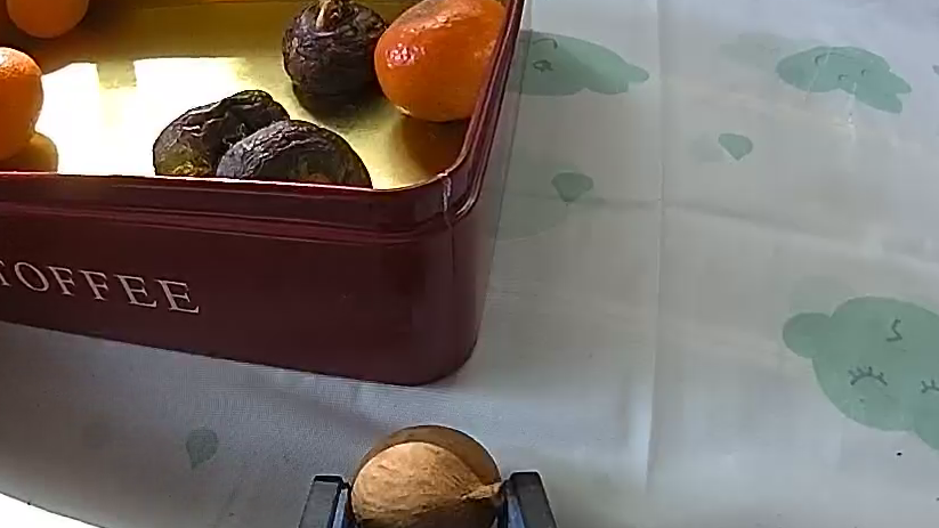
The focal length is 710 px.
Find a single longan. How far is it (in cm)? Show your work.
Pixel: (423, 495)
Opposite edges: (351, 496), (498, 496)
Size in the image = 498 − 351 = 147 px
True size ≈ 2.4 cm
Depth = focal length × true size ÷ size in the image = 710 × 2.4 ÷ 147 = 11.6 cm
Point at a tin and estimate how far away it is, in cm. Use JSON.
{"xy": [245, 285], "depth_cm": 13.3}
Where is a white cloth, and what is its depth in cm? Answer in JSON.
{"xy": [884, 228], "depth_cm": 17.4}
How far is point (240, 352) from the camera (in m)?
0.151
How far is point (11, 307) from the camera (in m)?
0.157
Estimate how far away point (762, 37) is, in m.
0.245
